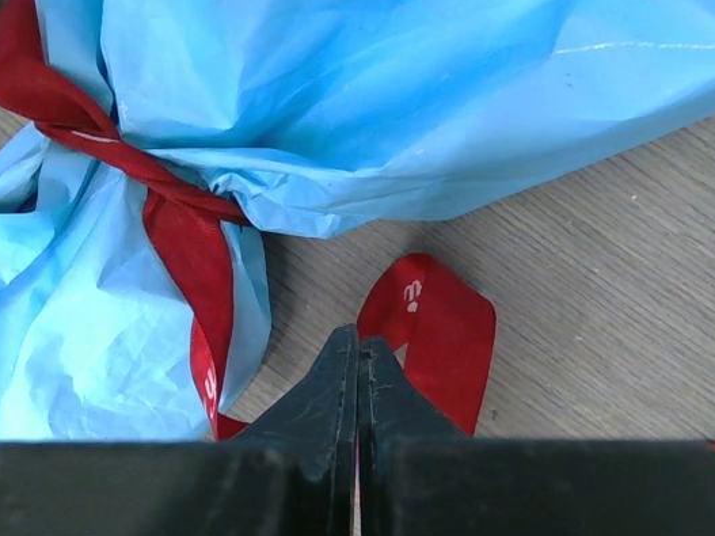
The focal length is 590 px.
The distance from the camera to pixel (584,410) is 19.6cm.
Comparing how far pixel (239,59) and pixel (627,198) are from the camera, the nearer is pixel (239,59).
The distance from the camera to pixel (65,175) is 16.2cm.
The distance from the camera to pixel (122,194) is 16.1cm.
